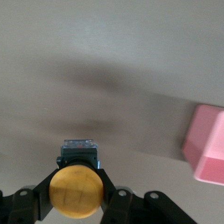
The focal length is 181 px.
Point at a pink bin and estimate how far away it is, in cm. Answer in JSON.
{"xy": [217, 148], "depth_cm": 32.1}
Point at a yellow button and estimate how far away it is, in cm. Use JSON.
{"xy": [76, 191], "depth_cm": 12.2}
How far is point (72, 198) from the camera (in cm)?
12.1
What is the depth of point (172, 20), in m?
0.270
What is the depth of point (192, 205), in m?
0.358
